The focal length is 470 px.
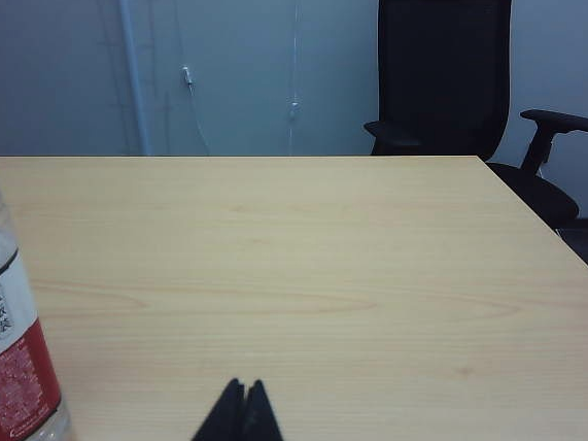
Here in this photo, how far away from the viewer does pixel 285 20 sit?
5.651 ft

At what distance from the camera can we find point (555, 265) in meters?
0.438

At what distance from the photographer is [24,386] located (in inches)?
8.78

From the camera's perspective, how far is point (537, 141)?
1.490 metres

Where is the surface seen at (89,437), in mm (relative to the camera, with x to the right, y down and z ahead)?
(-120, 127, 276)

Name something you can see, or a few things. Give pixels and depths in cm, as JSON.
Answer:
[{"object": "black office chair", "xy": [451, 70], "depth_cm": 146.8}]

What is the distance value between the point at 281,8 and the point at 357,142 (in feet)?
1.915

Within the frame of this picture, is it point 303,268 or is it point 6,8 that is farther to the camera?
point 6,8

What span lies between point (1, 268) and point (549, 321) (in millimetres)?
368

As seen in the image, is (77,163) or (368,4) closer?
(77,163)

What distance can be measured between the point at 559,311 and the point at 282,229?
266mm

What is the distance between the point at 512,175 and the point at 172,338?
1.482m

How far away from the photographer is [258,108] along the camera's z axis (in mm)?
1860

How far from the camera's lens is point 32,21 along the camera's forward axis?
1739 millimetres

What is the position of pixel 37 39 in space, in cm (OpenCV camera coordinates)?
(-96.8, -68.2, 176.8)

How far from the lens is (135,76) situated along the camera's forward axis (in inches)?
71.54

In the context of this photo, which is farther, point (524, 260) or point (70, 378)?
point (524, 260)

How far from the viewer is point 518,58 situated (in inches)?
69.54
